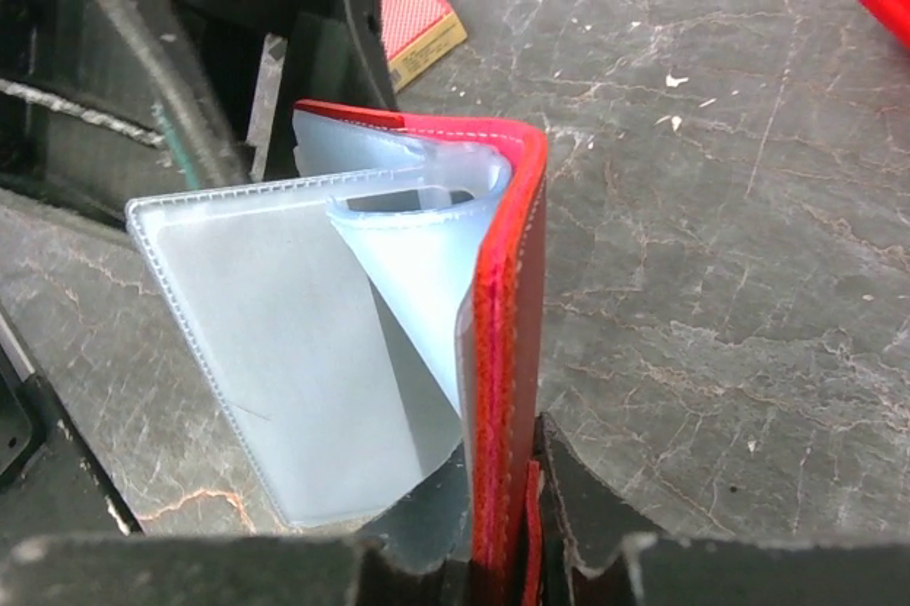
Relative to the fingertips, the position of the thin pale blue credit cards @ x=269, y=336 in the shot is higher.
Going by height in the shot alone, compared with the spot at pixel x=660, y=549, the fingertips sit higher.
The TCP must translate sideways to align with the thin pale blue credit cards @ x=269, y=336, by 2 inches to the left.
